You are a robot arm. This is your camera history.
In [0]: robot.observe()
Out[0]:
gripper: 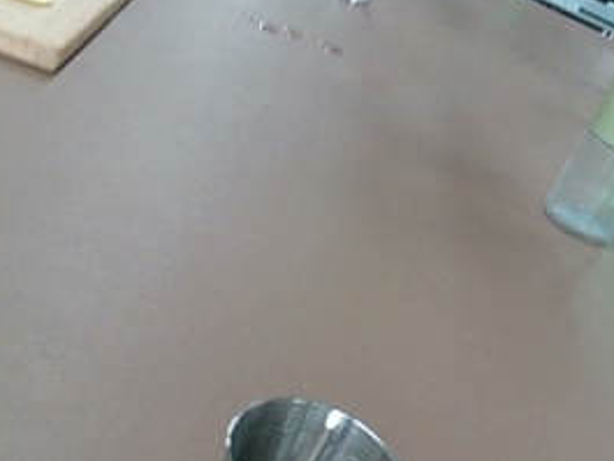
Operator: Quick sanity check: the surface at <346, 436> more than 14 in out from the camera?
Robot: no
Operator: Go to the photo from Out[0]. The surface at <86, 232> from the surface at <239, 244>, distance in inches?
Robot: 3.7 in
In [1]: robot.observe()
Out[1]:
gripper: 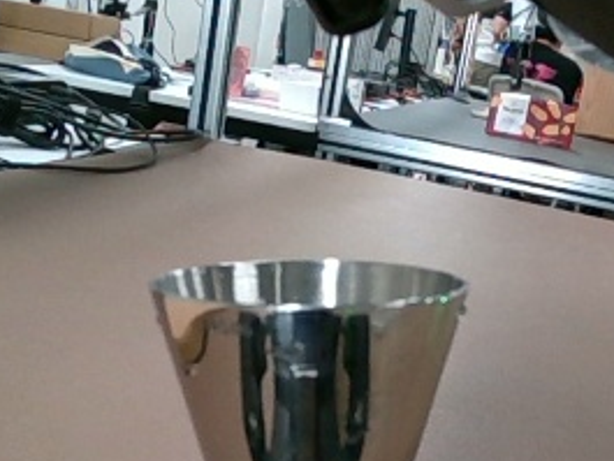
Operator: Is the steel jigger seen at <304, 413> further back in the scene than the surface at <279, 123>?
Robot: no
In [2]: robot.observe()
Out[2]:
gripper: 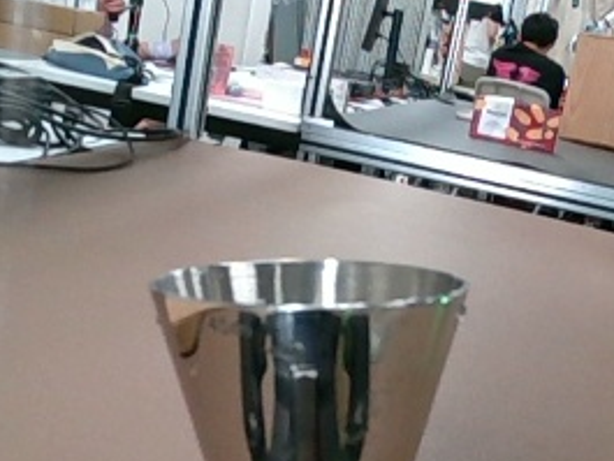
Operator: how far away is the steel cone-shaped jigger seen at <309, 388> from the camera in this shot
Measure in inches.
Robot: 4.3 in
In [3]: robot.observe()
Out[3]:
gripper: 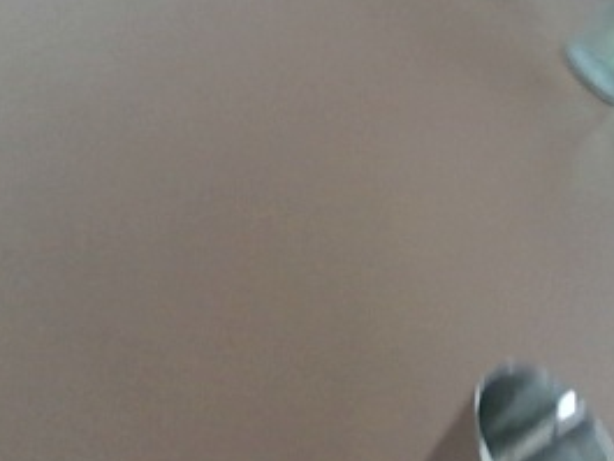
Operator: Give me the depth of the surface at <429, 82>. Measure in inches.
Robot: 21.9 in
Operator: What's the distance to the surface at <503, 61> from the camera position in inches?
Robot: 25.7 in
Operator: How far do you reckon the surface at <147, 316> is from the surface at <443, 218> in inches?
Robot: 8.0 in
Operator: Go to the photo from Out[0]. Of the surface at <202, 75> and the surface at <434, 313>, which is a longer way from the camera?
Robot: the surface at <202, 75>
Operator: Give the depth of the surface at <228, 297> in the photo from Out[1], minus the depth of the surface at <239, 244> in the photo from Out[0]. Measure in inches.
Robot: -15.6 in
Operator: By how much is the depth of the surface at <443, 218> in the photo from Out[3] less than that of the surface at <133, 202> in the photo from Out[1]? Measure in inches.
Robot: 13.6 in
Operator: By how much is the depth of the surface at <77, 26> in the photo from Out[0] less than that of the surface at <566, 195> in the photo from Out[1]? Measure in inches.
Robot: 42.0 in
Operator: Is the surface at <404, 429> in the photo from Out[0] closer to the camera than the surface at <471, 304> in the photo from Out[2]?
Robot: yes
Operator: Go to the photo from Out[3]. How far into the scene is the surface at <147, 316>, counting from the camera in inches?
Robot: 12.2 in
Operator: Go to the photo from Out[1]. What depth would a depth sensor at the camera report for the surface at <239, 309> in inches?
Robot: 4.4 in
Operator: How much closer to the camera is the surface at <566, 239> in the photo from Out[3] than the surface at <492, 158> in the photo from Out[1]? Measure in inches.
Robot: 49.2 in
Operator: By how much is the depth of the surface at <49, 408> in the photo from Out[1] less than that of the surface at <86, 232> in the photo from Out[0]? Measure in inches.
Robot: 4.0 in
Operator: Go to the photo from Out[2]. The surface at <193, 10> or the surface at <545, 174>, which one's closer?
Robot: the surface at <193, 10>
